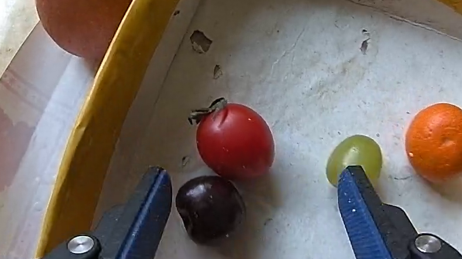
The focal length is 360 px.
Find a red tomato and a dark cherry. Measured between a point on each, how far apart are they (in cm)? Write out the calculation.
Red tomato: at (236, 138), depth ≈ 13.6 cm
Dark cherry: at (209, 209), depth ≈ 12.8 cm
Offset across the image ≈ 2.8 cm
Depth offset = 13.6 - 12.8 = 0.8 cm
Total distance = √(offset across the image² + depth offset²) = √(2.8² + 0.8²) = 2.9 cm
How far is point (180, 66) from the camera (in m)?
0.171
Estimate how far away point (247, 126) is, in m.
0.138
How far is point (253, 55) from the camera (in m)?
0.177
